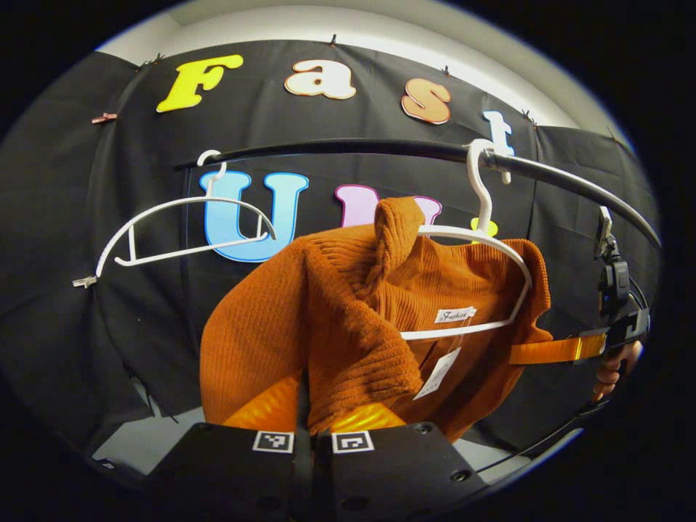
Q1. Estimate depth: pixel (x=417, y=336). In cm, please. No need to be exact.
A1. 19 centimetres

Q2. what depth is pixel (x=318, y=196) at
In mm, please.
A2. 670 millimetres

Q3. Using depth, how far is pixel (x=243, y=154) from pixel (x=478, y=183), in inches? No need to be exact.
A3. 12 inches

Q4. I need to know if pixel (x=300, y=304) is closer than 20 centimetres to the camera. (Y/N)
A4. Y

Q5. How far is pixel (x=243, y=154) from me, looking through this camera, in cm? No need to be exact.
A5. 28 centimetres

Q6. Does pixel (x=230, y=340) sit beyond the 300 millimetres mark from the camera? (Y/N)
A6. N

